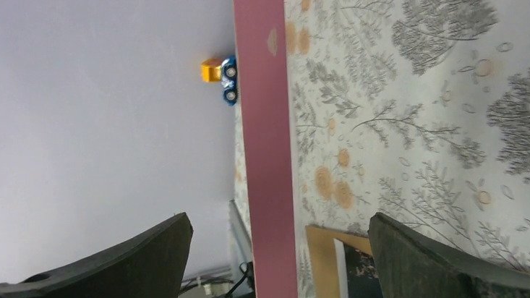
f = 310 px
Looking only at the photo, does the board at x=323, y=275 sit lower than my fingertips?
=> yes
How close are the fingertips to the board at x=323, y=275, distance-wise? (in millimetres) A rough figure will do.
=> 261
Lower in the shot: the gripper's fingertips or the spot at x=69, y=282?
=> the spot at x=69, y=282
